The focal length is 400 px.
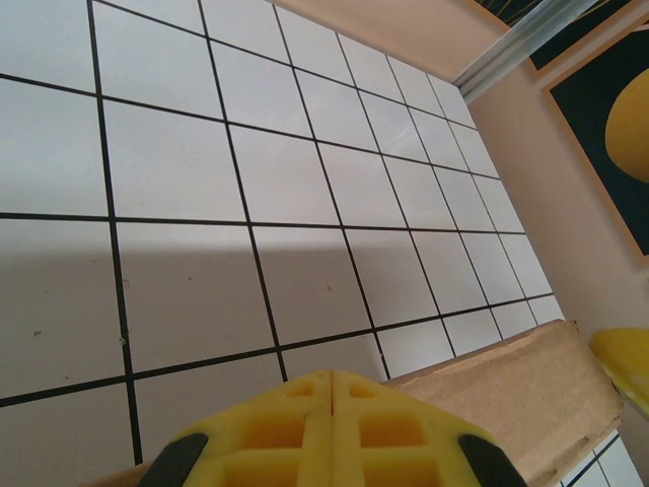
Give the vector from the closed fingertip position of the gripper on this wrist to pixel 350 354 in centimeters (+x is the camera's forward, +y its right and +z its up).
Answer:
(23.0, 2.1, -5.4)

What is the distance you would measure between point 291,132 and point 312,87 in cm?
8.8

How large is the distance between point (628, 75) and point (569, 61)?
9.2 cm

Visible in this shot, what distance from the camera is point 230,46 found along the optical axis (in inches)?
15.65

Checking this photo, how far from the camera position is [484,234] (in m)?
0.547

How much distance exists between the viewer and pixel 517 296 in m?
0.530

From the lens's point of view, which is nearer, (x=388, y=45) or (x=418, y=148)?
(x=418, y=148)

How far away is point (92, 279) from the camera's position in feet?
0.770

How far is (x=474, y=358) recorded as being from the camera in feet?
0.523

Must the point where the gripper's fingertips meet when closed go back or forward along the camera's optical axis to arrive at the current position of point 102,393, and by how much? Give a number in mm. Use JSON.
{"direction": "forward", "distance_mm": 120}

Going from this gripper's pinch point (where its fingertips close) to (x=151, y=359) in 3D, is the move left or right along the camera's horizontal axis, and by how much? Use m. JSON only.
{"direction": "left", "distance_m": 0.102}

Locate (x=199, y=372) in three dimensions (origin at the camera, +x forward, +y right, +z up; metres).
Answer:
(0.248, -0.077, -0.079)

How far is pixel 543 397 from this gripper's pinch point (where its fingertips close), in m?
0.127

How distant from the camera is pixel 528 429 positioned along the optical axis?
0.157 m

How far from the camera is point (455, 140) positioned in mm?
622

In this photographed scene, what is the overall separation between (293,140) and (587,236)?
0.509m

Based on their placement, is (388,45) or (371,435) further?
(388,45)

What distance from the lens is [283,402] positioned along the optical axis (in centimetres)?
7.5

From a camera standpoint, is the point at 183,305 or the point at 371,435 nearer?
the point at 371,435

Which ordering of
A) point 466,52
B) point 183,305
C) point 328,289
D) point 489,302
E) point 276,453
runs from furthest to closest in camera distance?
1. point 466,52
2. point 489,302
3. point 328,289
4. point 183,305
5. point 276,453

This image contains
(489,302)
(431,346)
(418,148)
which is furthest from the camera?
(418,148)

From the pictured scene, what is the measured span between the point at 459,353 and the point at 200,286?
27.3 centimetres

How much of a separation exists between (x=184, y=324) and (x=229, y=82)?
235 mm

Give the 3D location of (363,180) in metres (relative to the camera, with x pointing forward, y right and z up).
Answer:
(0.434, 0.044, 0.071)

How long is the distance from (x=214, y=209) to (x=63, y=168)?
0.329ft

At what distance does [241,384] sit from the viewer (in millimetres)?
261

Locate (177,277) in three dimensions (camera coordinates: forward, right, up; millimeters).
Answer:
(266, -96, -21)
